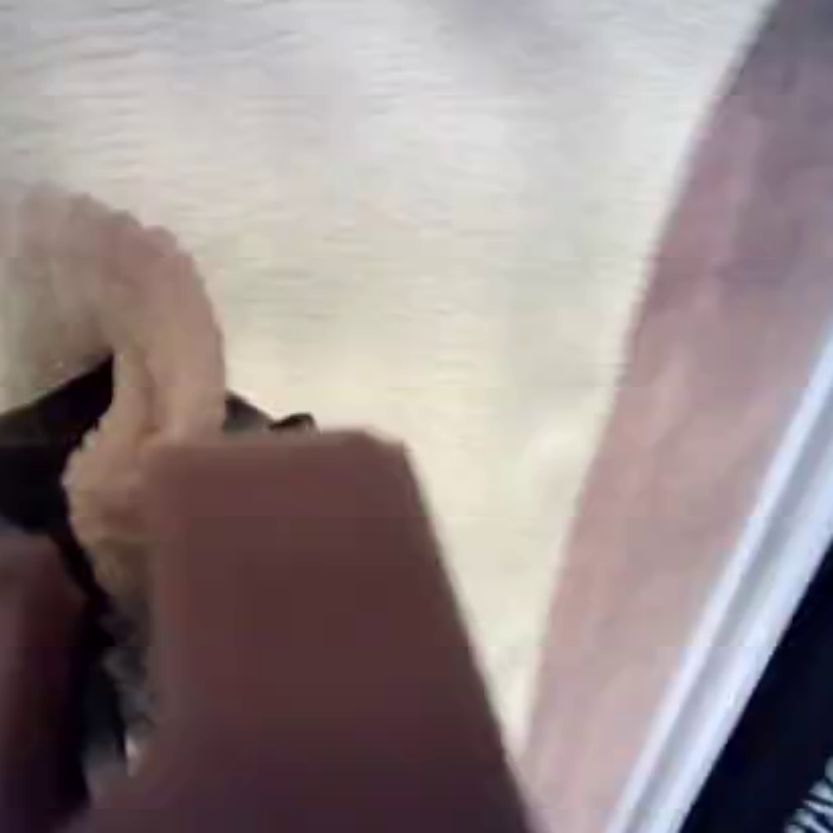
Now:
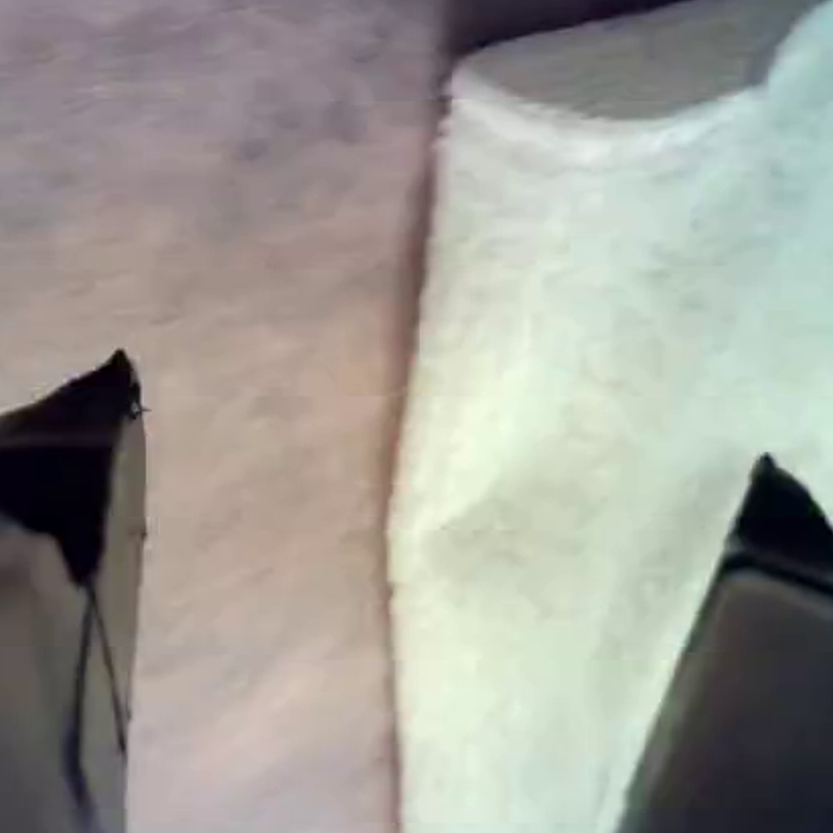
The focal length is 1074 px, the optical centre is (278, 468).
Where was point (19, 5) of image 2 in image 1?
out of view
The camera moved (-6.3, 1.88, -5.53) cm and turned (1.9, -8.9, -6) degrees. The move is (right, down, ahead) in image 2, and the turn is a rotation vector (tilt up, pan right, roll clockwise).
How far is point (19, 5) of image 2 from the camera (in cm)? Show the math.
Same point in image 1: out of view, so can't triangulate
Depth: about 10.3 cm
